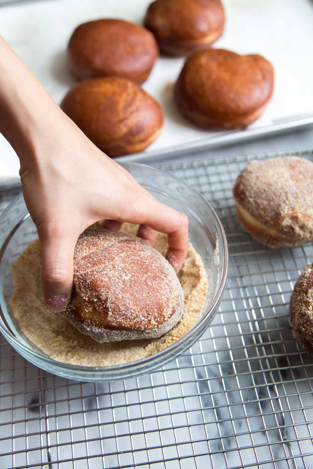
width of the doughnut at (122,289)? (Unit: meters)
Roughly 0.080 m.
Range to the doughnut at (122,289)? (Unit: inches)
Roughly 14.1 in.
